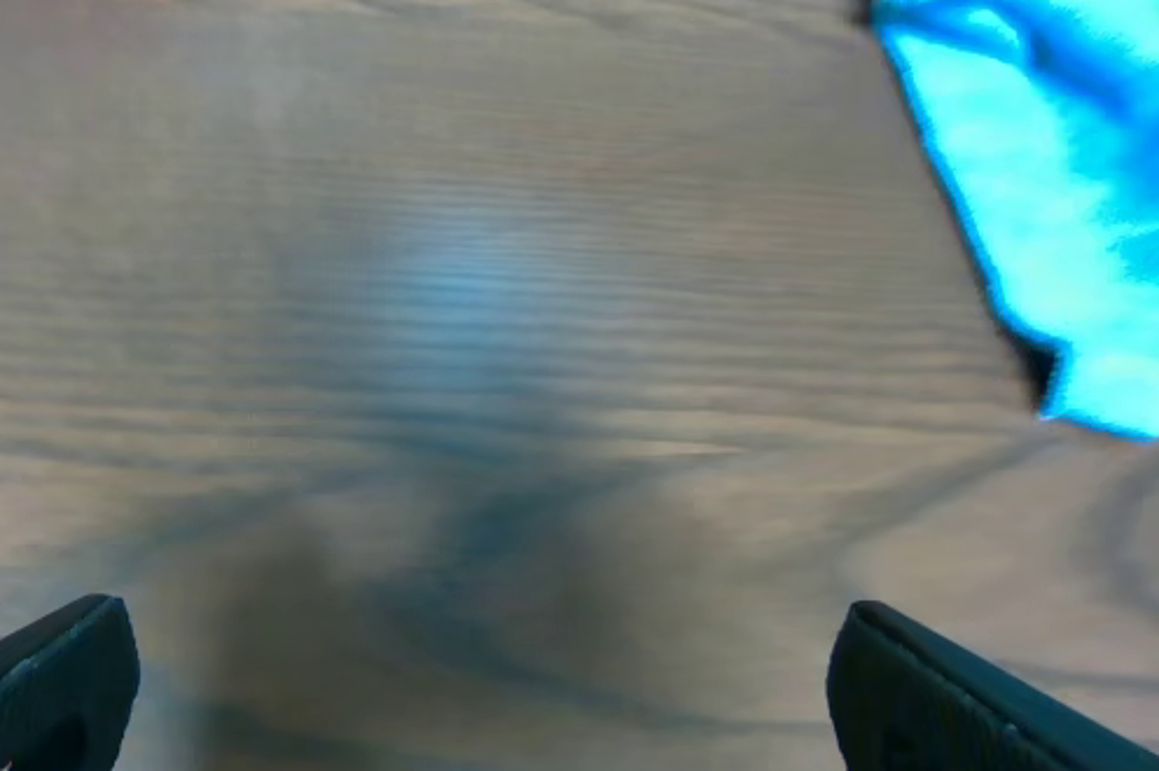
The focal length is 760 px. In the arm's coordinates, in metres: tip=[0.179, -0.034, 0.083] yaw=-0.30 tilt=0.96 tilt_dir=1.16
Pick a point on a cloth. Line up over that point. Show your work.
Cloth: pixel (1048, 40)
Where the gripper would land: (404, 702)
Offset right in the picture ≈ 0.257 m
Offset up in the picture ≈ 0.261 m
Picture right, in the arm's axes = (cos(yaw), sin(yaw)) = (cos(-0.30), sin(-0.30)) = (0.955, -0.296)
Picture up, in the arm's axes = (-sin(yaw), cos(yaw)) = (0.296, 0.955)
Move = offset right * picture right + offset up * picture up = 0.257 * (0.955, -0.296) + 0.261 * (0.296, 0.955) = (0.323, 0.173) m
New position = tip + move = (0.179, -0.034) + (0.323, 0.173) = (0.502, 0.139) m
Length of the move = sqrt(0.323^2 + 0.173^2) = 0.366 m
Lined up before the move (within 0.02 m)? 0.366 >= 0.02, so no
